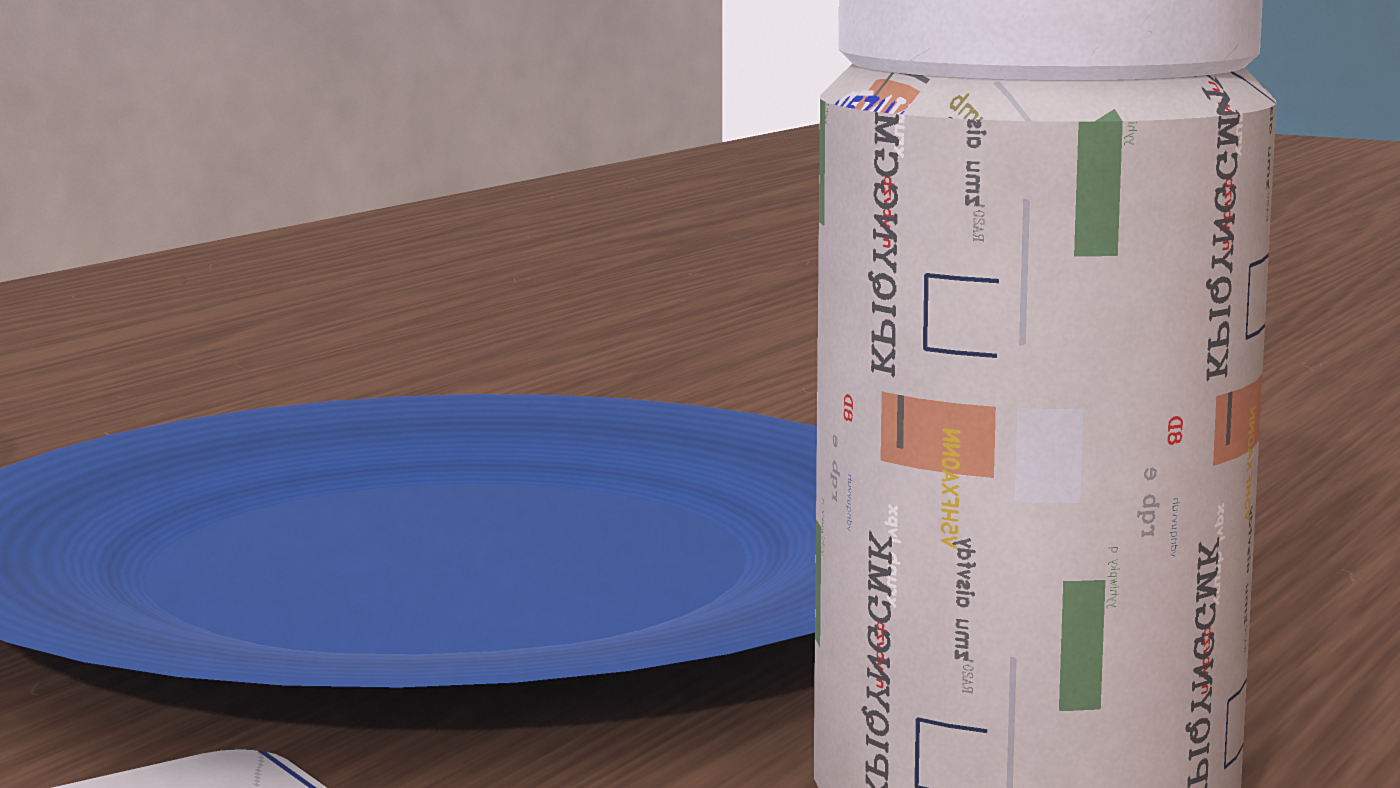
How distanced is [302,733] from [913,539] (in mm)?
125

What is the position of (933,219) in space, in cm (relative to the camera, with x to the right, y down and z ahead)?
(3.1, -2.4, 31.7)

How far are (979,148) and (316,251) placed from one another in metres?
0.608

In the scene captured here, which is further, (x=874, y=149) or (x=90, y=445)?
(x=90, y=445)

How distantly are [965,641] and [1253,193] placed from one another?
7.4 cm

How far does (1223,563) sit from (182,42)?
805mm

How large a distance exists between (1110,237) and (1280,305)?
0.487m

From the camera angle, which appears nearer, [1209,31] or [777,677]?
[1209,31]

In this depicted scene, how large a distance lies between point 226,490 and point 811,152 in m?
0.712

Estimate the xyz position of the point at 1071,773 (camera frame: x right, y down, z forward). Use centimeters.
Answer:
(5.2, 5.3, 32.8)

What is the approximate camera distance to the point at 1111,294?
314mm

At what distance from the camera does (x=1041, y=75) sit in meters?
0.311

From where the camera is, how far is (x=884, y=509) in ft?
1.086

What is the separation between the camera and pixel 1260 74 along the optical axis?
516.4 centimetres

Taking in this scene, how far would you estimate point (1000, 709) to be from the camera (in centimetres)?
32.8

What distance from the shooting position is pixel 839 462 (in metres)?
0.339

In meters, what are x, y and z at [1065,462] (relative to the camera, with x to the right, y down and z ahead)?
(0.049, 0.009, 0.319)

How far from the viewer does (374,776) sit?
37.9 centimetres

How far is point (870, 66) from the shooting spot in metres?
0.328

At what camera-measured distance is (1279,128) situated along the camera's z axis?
16.800 feet

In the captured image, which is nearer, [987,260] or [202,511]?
[987,260]

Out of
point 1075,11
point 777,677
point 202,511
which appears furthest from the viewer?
point 202,511

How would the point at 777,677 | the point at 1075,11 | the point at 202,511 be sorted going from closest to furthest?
the point at 1075,11 → the point at 777,677 → the point at 202,511
